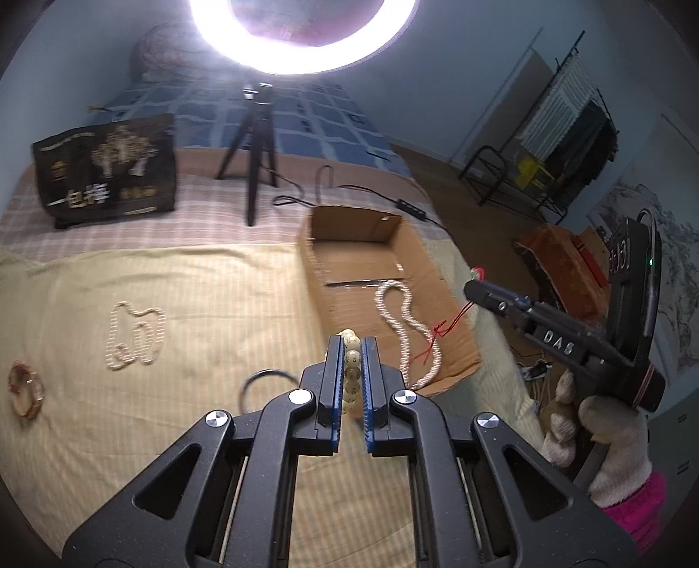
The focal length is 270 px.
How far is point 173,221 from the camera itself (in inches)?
12.65

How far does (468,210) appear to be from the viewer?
5.233 feet

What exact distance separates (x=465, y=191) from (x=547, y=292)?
93.7 centimetres

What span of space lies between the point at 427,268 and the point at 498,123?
2192 mm

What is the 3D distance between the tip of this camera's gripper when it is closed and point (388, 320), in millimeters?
229

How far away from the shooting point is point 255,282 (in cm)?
31.8

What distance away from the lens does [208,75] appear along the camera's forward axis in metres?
0.70

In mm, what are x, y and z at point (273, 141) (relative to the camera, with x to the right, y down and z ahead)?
(-119, -208, 371)

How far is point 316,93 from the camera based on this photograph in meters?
0.99

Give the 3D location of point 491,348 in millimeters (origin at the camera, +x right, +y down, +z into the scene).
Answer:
(246, 126, 410)

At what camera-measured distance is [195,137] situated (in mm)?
472

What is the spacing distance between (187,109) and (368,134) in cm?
60.4

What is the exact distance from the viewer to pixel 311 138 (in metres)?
0.66

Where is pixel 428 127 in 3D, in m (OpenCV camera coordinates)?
(0.589, -1.111, 1.746)

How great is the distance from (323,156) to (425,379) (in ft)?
1.77

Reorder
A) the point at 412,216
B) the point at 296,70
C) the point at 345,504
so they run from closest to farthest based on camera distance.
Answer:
1. the point at 345,504
2. the point at 296,70
3. the point at 412,216

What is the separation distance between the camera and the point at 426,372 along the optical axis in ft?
1.07

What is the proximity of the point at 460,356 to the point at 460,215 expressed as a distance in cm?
135.4

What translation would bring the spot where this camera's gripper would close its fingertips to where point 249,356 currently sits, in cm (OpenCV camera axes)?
(-10.6, 5.0, 13.1)

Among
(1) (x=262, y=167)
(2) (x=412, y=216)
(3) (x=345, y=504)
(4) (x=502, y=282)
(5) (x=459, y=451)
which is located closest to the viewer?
(5) (x=459, y=451)

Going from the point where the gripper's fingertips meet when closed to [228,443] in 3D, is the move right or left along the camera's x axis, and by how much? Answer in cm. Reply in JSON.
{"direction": "left", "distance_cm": 3.5}

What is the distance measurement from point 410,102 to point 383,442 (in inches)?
77.36

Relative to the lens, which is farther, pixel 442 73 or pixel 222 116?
pixel 442 73

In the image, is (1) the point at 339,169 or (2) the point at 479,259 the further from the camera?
(2) the point at 479,259

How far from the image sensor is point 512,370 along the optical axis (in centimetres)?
39.6

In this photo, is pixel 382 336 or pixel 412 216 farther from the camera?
pixel 412 216

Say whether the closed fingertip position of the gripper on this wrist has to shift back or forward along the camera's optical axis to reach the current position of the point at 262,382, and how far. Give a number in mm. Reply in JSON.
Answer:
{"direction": "forward", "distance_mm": 120}
